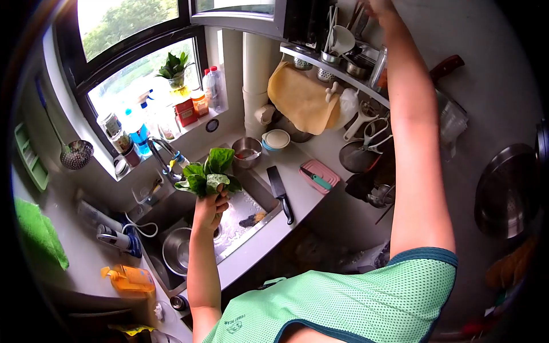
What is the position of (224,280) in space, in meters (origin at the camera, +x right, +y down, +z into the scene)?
(-0.200, 0.417, 0.510)

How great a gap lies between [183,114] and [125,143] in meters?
0.308

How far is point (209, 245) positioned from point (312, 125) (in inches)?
17.91

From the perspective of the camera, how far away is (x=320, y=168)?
81.5cm

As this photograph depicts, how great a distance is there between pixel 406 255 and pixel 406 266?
0.015 metres

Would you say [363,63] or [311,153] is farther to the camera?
[311,153]

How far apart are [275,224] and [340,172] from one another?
40.9 centimetres

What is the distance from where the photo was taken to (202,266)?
0.293 meters

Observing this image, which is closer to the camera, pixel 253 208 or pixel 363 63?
pixel 363 63

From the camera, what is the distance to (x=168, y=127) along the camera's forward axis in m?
0.615

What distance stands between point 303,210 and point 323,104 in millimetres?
435

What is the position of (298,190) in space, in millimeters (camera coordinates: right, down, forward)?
(79, 115, 764)

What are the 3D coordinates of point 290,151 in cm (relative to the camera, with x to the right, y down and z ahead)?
(5.2, -6.5, 87.7)

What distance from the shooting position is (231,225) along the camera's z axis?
83.3 cm

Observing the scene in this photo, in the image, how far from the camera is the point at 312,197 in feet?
2.496

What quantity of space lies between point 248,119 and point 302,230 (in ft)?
3.427

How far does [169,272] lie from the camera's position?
2.084 ft

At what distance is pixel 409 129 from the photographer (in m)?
0.178

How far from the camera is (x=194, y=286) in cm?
27.2

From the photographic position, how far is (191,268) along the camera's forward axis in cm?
29.1
